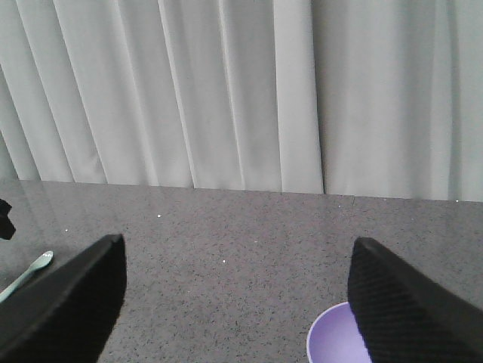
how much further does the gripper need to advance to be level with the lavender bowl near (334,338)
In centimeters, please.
~22.7 cm
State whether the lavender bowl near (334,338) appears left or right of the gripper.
Right
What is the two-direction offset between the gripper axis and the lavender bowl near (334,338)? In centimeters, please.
Right by 10.9 cm / down by 25.9 cm
